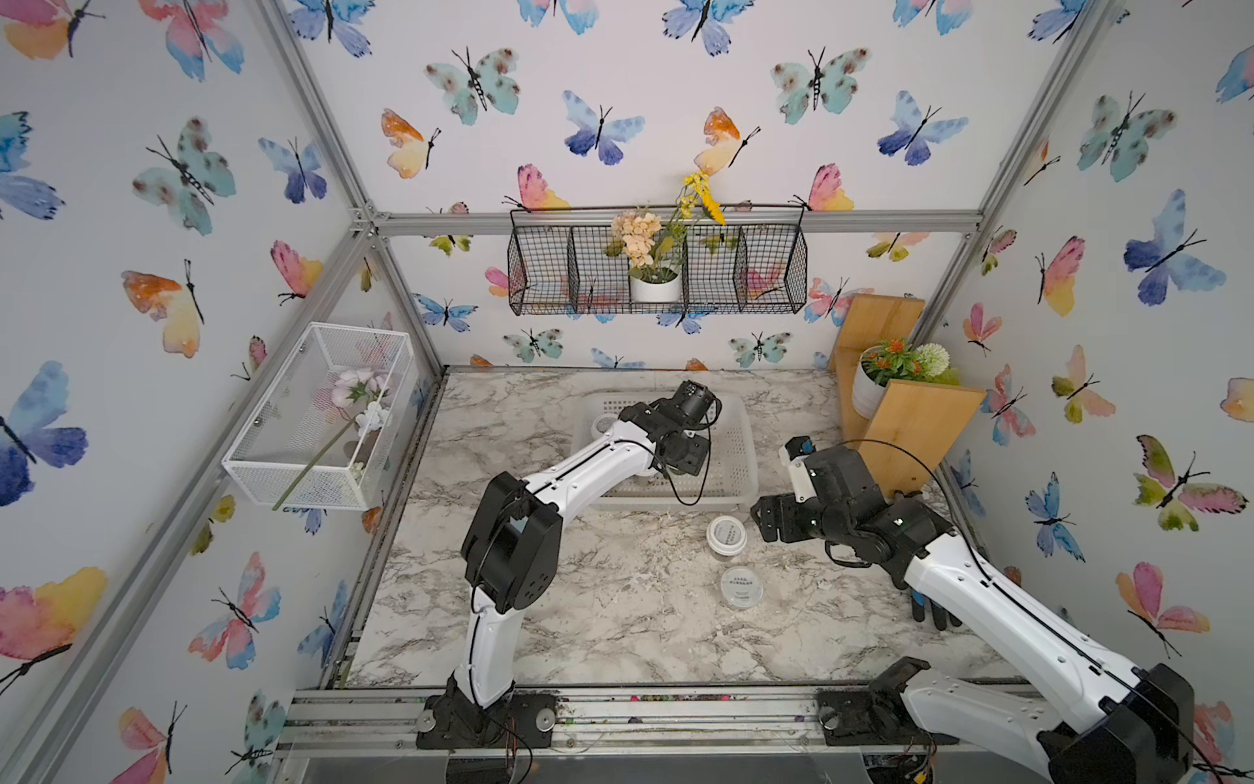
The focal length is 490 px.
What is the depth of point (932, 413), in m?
0.822
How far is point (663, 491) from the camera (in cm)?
101.6
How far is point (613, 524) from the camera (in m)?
0.970
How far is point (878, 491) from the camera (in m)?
0.598
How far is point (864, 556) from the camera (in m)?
0.563
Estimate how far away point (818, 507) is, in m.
0.668
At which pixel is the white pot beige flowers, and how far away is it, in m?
(654, 276), 0.940 m
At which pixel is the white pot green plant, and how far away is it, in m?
(891, 359), 0.915 m
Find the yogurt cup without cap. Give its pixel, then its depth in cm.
(742, 587), 83.5 cm
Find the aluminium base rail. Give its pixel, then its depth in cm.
(701, 720), 76.6 cm
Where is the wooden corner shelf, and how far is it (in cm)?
(917, 426), 85.1 cm
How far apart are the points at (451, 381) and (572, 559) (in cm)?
57.3
